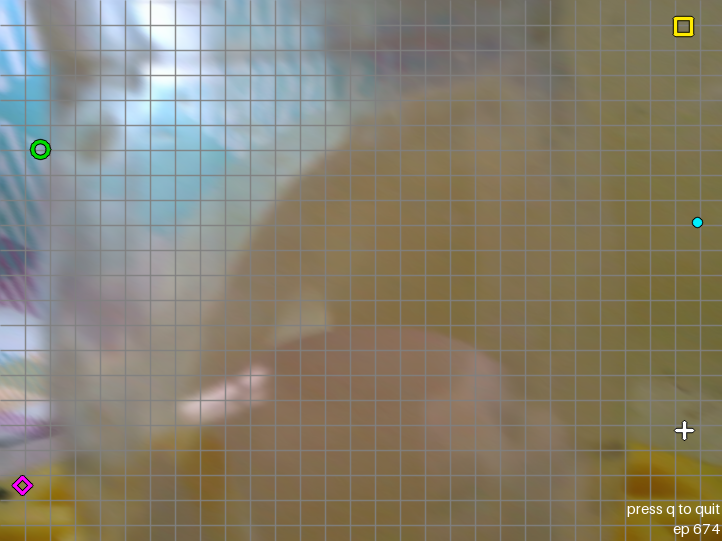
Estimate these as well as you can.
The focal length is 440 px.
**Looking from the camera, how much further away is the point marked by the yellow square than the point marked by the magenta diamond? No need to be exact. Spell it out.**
seventy-five millimetres

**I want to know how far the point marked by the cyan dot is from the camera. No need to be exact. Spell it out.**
one hundred ninety-nine millimetres

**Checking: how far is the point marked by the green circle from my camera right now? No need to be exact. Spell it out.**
two hundred seventeen millimetres

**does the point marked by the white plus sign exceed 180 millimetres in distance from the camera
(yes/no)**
yes

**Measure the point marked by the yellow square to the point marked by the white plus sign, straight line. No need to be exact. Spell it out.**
two hundred sixty-one millimetres

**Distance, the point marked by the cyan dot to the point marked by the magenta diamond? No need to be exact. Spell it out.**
two hundred fifty millimetres

